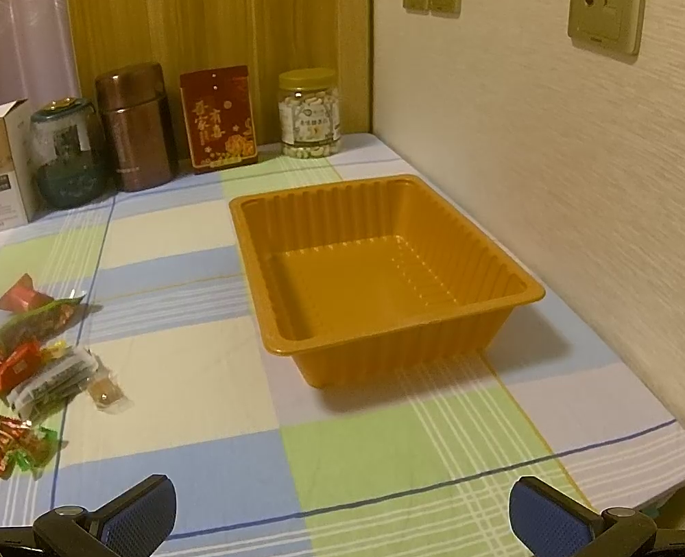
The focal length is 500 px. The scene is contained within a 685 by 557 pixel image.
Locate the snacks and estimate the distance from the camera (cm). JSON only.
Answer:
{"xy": [36, 384], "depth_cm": 36.9}

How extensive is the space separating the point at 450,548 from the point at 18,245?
2.266 feet

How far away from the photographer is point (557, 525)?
0.10 m

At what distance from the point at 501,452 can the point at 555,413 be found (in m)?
0.06

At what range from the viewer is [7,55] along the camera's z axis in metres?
1.31

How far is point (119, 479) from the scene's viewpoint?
31.3 cm

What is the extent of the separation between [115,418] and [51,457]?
2.42 inches

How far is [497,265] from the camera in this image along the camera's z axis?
1.374 feet

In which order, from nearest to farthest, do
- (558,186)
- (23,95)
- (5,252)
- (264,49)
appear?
(558,186)
(5,252)
(264,49)
(23,95)

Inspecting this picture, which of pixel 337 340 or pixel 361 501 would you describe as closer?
pixel 361 501

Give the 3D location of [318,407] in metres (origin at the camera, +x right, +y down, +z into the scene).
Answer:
(-0.018, 0.094, 0.368)

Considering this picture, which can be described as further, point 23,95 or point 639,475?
point 23,95

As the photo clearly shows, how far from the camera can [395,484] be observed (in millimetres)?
307

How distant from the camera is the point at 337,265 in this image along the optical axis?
53.9 cm

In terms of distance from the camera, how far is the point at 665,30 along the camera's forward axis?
0.960 feet

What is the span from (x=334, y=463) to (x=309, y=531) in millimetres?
55

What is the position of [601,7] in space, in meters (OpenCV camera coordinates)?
(0.209, -0.233, 0.343)

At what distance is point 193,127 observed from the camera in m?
0.76
